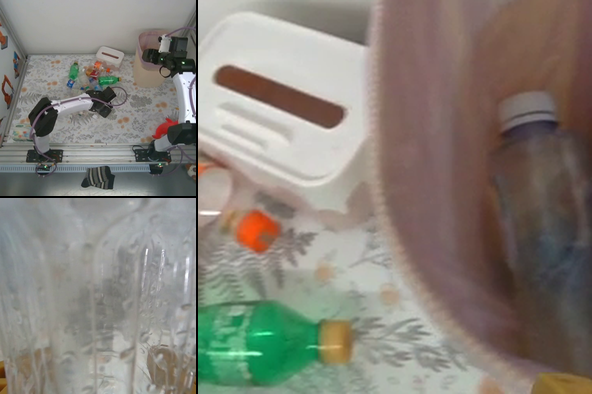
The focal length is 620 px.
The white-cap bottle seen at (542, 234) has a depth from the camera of 34.6 cm.
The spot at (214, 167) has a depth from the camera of 49.4 cm.
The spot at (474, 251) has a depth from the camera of 31.5 cm.
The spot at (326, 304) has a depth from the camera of 48.0 cm.
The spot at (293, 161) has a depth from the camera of 44.0 cm.
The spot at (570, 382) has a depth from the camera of 9.1 cm.
